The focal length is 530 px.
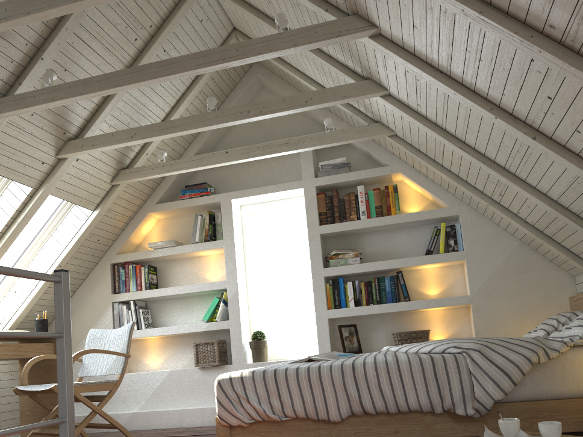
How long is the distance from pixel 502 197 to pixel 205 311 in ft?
8.17

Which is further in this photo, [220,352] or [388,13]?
[220,352]

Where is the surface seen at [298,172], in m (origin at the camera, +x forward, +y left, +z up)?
(4.47, -0.06, 0.37)

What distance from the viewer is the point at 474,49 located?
2.04 metres

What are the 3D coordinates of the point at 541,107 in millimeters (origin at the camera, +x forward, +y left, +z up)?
(2045, -932, 410)

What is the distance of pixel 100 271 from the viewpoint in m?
4.51

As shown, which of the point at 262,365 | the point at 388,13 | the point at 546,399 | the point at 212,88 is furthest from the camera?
the point at 212,88

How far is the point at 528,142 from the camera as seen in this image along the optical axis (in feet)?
7.42

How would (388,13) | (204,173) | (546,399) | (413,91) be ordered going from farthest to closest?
(204,173) > (413,91) > (388,13) > (546,399)

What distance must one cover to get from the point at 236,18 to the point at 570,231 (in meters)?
2.57

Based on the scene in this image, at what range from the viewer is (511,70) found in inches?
77.8

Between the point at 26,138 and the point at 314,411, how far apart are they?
2.38 metres

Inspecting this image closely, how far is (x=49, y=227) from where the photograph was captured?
410 centimetres

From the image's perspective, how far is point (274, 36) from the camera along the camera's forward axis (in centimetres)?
256

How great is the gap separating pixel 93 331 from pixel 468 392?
8.54 feet

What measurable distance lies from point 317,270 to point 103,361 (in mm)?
1661

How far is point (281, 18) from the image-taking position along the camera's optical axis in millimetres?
2579

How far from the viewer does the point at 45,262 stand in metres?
4.09

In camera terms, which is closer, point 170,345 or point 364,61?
point 364,61

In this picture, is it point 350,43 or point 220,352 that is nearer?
point 350,43

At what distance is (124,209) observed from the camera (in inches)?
172

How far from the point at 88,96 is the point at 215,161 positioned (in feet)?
3.93

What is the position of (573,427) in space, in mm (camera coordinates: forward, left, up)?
(1825, -1019, -751)
